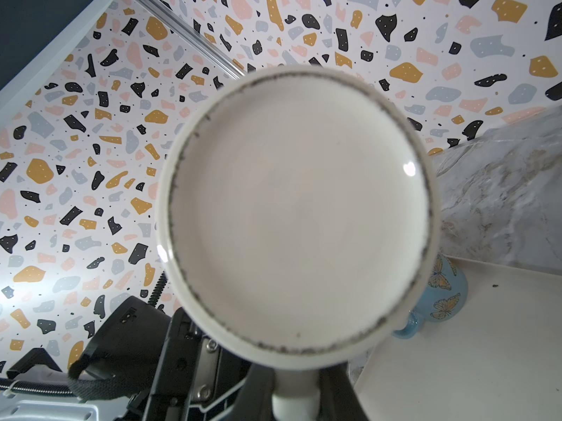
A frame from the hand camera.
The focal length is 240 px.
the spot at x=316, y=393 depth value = 6.3 centimetres.
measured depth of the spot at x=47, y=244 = 66.8 centimetres.
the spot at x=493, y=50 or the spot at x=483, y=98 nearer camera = The spot at x=493, y=50.
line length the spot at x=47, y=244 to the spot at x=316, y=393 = 86.9 centimetres.
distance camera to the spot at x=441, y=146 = 53.5 centimetres.
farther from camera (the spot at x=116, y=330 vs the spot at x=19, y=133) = The spot at x=19, y=133.
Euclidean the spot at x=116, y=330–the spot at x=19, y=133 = 79.8 centimetres.
